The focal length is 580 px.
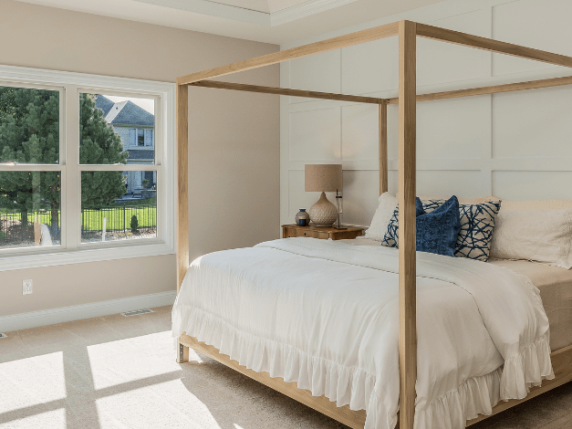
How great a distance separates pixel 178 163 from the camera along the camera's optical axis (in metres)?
3.59

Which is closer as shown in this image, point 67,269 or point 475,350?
point 475,350

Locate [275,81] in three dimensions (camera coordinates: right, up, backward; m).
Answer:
(-0.11, 1.29, -5.67)

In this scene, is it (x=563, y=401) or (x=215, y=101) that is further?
(x=215, y=101)

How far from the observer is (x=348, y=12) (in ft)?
15.0

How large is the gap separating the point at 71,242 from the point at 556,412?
143 inches

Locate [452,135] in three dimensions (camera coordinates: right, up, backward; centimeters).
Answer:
(122, 58, -430)

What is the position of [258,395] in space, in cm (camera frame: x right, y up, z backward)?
(-15, -96, -313)

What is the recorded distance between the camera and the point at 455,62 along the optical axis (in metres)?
4.22

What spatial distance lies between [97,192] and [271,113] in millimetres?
1837

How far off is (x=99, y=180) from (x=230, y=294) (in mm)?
2226

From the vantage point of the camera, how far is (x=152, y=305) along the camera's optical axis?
5.08 m

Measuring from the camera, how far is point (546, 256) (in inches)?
128

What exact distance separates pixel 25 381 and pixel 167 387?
0.82 m

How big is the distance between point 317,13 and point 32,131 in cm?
241

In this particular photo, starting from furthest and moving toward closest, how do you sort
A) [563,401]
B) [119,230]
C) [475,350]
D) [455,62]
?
[119,230] > [455,62] > [563,401] > [475,350]

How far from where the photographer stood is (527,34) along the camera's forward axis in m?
3.79

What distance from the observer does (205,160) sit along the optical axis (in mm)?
5251

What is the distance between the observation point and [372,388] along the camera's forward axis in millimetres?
2294

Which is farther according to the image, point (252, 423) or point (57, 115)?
point (57, 115)

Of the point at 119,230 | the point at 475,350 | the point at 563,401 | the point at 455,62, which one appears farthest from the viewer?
the point at 119,230

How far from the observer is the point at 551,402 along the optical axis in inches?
120

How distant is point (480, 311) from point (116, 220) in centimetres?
338
